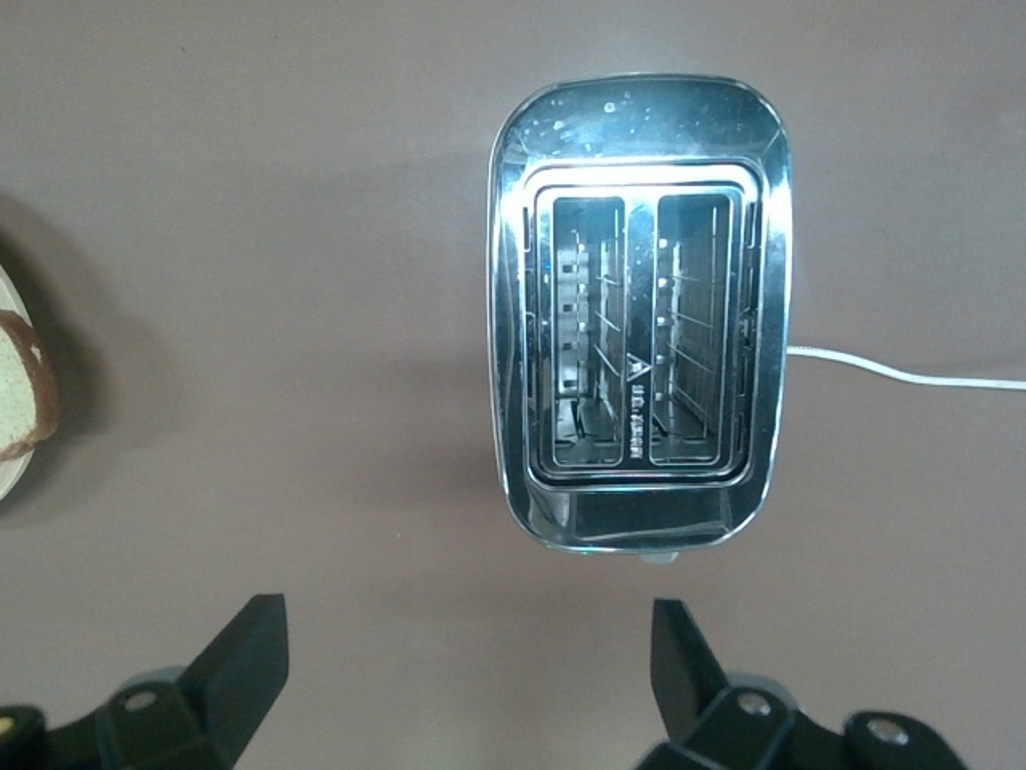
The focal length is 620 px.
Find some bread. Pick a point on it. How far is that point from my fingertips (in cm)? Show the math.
Where the fingertips would meet: at (476, 613), depth ≈ 16.4 cm
Bread: at (29, 413), depth ≈ 45.4 cm
Ahead = object depth - fingertip depth = 45.4 - 16.4 = 29.0 cm
Right of the fingertips ≈ -34.9 cm
Down from the fingertips ≈ -4.1 cm
Distance = sqrt(ahead^2 + right^2 + down^2) = sqrt(29.0^2 + (-34.9)^2 + (-4.1)^2) = 45.6 cm
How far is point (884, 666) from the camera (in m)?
0.555
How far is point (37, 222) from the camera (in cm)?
49.2
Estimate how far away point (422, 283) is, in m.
0.493
